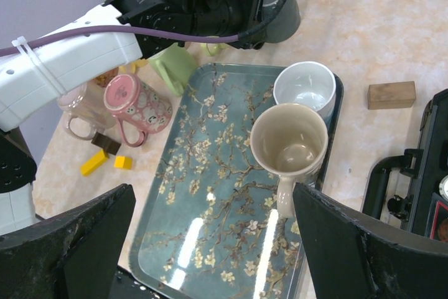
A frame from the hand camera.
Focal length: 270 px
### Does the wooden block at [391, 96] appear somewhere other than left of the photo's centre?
yes

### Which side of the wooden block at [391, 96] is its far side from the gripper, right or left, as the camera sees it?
right

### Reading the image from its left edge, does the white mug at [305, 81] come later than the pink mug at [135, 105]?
yes

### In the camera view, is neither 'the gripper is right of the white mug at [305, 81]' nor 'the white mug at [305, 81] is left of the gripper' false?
no

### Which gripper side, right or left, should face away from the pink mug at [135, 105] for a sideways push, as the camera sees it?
right

